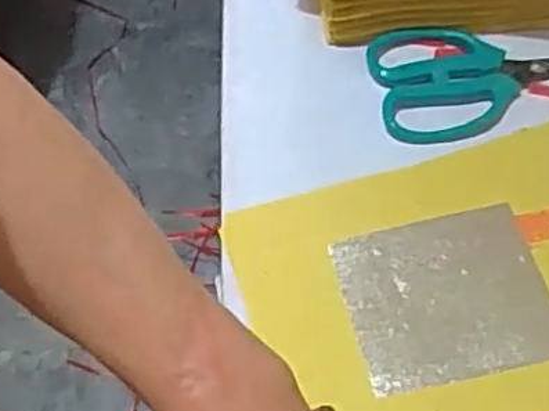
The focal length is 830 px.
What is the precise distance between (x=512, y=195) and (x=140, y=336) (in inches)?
9.53

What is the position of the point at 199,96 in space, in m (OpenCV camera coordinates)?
(-0.153, -0.224, 1.715)

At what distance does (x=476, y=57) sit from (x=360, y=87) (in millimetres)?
75

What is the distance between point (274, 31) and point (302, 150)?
0.10 meters

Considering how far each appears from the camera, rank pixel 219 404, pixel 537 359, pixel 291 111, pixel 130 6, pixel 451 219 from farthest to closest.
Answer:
pixel 130 6 → pixel 291 111 → pixel 451 219 → pixel 537 359 → pixel 219 404

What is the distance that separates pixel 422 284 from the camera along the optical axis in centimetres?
43.2

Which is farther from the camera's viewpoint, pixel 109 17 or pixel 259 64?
pixel 109 17

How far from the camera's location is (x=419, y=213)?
1.485 ft

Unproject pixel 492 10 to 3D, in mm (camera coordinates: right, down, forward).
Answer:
(137, -122, 523)

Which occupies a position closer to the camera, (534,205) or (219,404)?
(219,404)

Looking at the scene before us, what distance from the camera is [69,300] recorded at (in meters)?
0.31

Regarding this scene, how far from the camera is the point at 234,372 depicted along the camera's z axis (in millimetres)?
314

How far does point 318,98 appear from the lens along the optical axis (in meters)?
0.51

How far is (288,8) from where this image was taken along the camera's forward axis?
0.55 m

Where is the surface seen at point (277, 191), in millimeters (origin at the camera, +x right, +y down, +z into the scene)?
(2, -8, 473)

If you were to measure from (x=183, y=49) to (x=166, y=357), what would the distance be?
1578 mm

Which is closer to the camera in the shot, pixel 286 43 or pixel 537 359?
pixel 537 359

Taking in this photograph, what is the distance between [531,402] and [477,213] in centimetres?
10.8

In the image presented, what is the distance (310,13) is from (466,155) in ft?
0.50

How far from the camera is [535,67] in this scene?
51.7cm

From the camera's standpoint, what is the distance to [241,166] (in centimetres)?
48.3

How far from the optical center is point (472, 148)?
479 mm

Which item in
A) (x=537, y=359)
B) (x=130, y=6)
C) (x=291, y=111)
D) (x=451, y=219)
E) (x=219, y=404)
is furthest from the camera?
(x=130, y=6)
